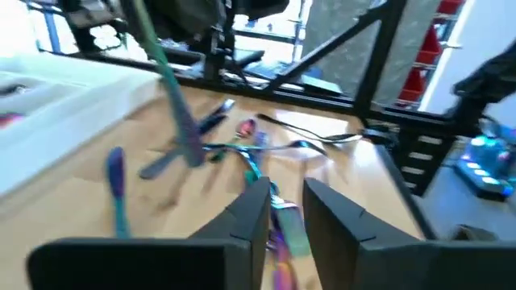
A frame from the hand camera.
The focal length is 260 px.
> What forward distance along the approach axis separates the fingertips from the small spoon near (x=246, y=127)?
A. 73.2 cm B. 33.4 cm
B. 33.4 cm
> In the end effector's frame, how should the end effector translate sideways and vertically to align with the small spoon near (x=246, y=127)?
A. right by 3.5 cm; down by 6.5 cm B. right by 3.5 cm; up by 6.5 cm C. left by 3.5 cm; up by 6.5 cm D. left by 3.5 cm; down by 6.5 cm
D. left by 3.5 cm; down by 6.5 cm
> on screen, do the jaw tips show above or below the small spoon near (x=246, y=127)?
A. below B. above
A. below
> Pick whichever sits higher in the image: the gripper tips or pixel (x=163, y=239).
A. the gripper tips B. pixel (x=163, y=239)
A. the gripper tips
